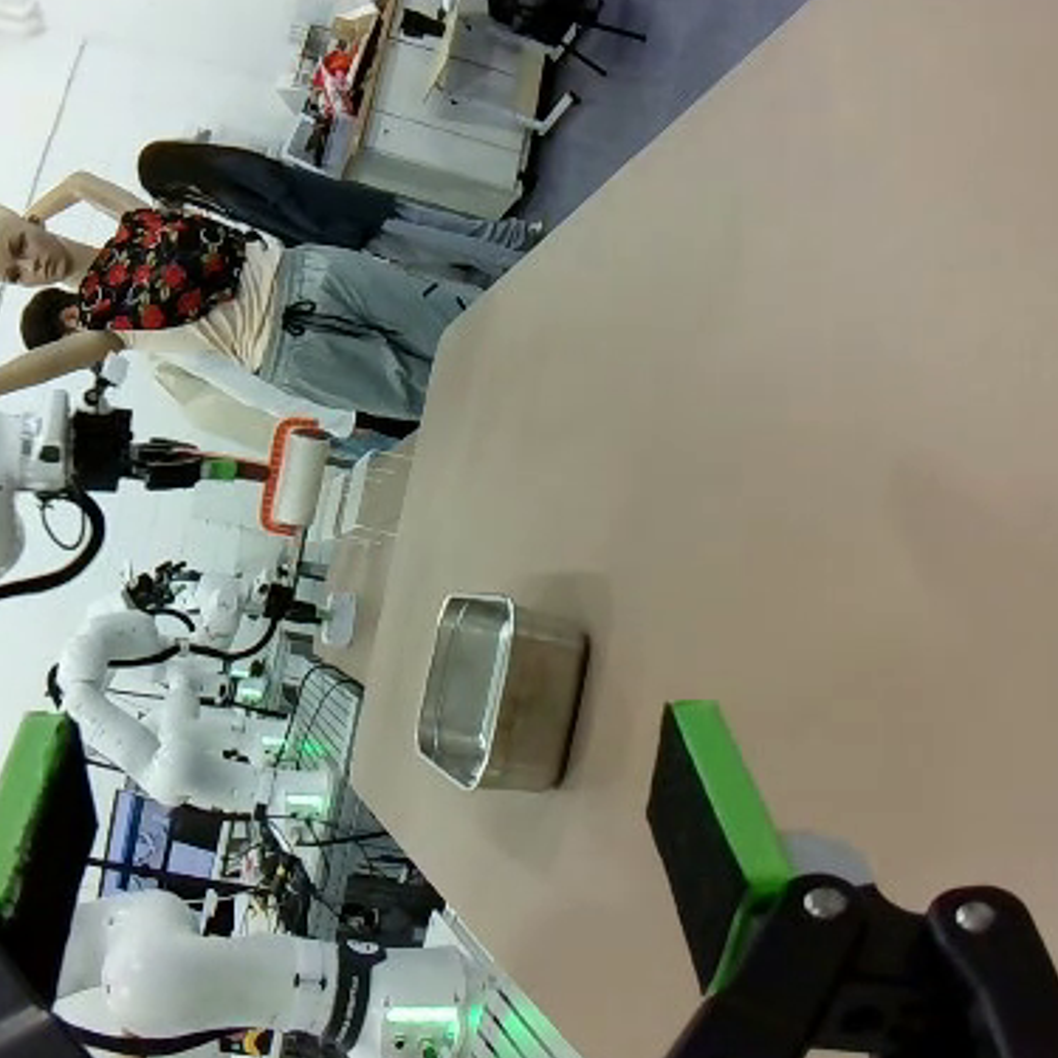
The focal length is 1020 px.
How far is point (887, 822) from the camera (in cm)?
32.7
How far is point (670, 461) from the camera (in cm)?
58.2
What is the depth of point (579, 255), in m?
0.834
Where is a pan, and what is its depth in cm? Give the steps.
Position in the image: (500, 689)
Endpoints: (483, 789), (520, 607)
Size in the image = sqrt((520 - 483)^2 + (789 - 607)^2) = 186 px
Real size: about 11.5 cm
Depth = focal length * real size / size in the image = 1020 * 11.5 / 186 = 63.1 cm
